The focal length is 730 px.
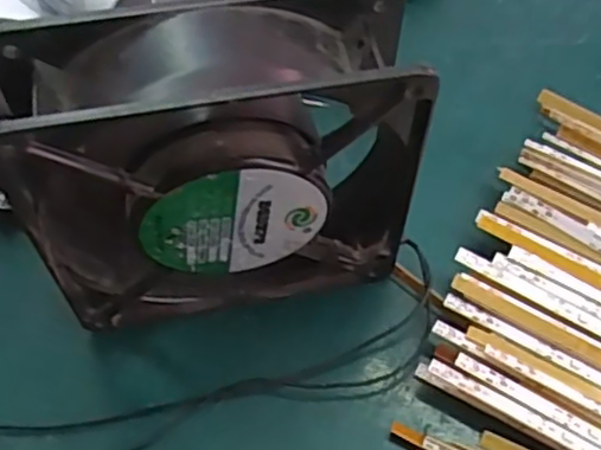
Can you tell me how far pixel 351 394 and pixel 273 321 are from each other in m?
0.041

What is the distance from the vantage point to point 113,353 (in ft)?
0.906

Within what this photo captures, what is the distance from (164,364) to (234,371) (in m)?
0.026

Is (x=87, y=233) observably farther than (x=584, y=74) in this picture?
No

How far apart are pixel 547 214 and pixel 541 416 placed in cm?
8.3

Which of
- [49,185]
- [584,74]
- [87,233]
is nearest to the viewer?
[49,185]

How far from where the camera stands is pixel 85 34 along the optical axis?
7.93 inches

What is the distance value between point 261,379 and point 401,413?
53mm

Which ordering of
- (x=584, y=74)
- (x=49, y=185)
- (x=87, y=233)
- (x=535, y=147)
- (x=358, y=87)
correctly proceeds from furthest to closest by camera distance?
(x=584, y=74), (x=535, y=147), (x=87, y=233), (x=49, y=185), (x=358, y=87)

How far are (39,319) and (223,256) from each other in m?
0.086

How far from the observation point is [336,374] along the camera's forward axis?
27.2 cm

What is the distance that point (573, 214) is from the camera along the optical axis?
0.290 m

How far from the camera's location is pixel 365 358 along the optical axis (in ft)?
0.896

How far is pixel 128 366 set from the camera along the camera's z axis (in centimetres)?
27.4

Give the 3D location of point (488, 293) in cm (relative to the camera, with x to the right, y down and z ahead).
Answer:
(7.2, 2.6, 27.5)

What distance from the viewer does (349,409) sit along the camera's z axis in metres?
0.264

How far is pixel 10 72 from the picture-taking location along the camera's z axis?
20.3 centimetres

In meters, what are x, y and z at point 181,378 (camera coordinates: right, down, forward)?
(-0.044, 0.057, 0.271)

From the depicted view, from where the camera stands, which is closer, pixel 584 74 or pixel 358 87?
pixel 358 87

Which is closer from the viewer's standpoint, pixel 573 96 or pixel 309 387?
pixel 309 387

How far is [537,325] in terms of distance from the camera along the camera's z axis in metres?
0.268

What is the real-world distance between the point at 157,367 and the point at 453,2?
0.780ft

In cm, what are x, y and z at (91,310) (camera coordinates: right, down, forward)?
(-7.6, 3.1, 26.8)
